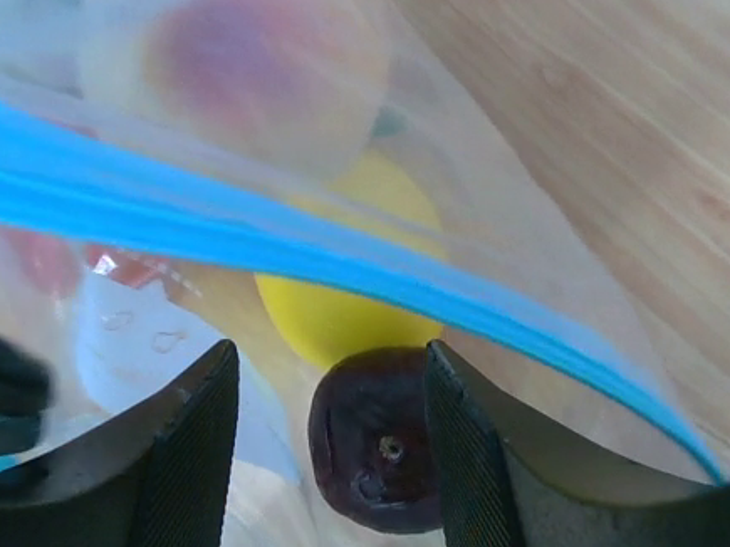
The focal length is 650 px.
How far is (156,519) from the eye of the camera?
81 mm

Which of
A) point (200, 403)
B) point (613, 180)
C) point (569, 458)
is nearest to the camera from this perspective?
point (569, 458)

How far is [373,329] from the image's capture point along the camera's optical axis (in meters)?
0.202

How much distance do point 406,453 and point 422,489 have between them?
10 millimetres

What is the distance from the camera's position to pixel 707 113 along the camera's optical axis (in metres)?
0.236

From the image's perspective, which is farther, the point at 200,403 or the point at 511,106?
the point at 511,106

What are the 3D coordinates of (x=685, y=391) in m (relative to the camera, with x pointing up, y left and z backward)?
(-0.042, -0.113, -0.234)

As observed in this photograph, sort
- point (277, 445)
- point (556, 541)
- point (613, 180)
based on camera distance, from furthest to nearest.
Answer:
1. point (277, 445)
2. point (613, 180)
3. point (556, 541)

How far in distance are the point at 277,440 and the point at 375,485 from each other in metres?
0.103

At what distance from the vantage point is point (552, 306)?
244mm

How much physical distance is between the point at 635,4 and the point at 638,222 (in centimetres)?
8.2

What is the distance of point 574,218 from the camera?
24.5 cm

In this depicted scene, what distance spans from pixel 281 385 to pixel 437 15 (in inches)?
6.40

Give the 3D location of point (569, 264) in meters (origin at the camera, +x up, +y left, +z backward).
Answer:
(0.003, -0.076, -0.244)

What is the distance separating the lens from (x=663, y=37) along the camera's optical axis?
0.790 feet

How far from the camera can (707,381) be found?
23.2 cm

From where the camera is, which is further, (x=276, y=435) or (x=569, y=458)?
(x=276, y=435)

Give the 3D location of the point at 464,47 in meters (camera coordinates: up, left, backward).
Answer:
(0.089, -0.039, -0.258)

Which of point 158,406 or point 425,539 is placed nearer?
point 158,406

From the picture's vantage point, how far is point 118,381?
10.76 inches

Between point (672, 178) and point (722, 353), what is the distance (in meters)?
0.064

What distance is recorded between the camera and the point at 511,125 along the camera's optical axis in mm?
252

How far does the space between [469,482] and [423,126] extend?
0.594 feet
